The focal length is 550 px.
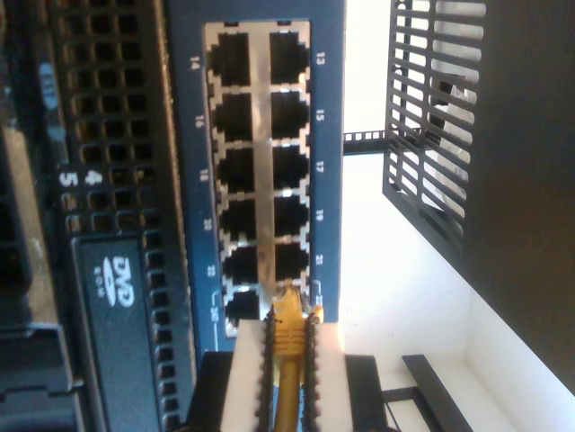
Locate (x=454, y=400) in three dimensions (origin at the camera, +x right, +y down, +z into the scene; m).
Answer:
(1.037, 1.206, 3.578)

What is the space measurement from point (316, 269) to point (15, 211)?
0.266ft

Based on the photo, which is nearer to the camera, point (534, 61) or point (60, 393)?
point (60, 393)

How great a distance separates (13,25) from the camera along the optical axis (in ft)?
0.38

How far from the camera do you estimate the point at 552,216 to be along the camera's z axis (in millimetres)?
313

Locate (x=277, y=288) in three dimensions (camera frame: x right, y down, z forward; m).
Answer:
(-0.005, 0.022, 0.163)

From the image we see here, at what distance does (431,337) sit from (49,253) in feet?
12.12

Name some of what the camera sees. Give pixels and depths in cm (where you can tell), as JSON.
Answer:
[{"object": "yellow-orange cable", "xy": [287, 382]}, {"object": "DVD drive", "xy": [116, 280], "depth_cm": 14.1}]

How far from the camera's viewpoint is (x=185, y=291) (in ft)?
0.49

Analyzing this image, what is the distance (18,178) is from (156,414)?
77mm

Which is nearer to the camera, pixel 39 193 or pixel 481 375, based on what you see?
pixel 39 193

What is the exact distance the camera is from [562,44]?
0.29 metres

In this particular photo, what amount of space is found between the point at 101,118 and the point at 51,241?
1.34 inches

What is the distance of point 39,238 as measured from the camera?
133 mm

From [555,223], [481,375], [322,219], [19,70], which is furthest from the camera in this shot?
[481,375]

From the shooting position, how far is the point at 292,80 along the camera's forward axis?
0.463 ft

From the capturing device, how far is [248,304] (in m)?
0.16

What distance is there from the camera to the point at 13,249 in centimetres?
13.1
